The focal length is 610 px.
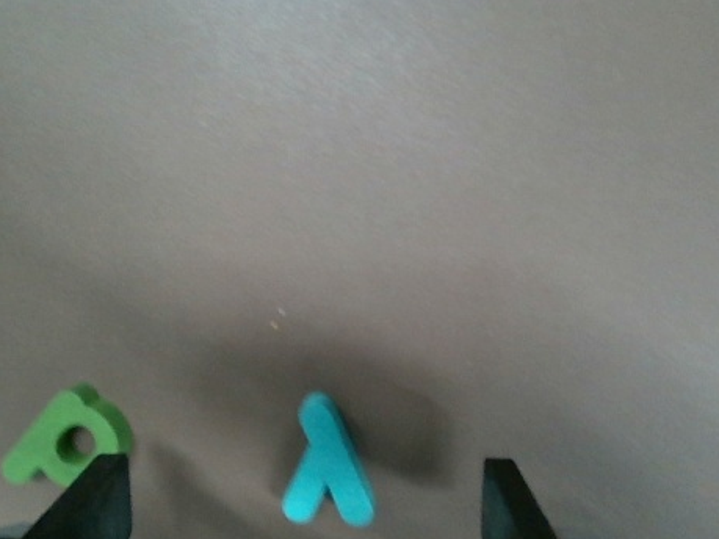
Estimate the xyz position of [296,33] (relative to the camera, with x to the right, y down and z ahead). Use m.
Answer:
(-0.016, -0.061, 0.154)

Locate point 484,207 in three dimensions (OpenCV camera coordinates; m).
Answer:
(0.032, -0.016, 0.157)

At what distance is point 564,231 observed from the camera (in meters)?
0.156

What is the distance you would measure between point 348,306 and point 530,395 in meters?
0.053

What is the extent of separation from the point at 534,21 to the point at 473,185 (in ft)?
0.144

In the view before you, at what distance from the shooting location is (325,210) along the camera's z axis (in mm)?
159

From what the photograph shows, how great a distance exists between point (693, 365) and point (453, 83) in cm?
9.6

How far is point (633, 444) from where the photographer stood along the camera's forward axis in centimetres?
16.1

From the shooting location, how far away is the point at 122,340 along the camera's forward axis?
16.5 centimetres

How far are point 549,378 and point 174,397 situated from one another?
0.101m

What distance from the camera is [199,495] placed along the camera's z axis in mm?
169

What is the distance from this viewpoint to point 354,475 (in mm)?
158

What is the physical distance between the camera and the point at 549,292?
158 millimetres

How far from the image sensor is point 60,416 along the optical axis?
0.160m

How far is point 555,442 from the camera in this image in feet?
0.533

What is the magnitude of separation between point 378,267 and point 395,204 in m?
0.017

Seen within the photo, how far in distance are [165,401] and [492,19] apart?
133 millimetres

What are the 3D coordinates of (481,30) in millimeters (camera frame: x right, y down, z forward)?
(31, -61, 152)
